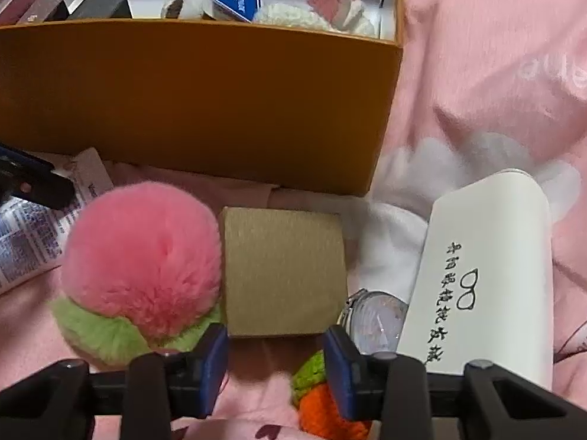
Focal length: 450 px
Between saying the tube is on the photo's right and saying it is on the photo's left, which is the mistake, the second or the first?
The first.

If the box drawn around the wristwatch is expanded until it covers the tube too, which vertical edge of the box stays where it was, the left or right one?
Right.

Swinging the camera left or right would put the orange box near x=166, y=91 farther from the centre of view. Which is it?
Right.

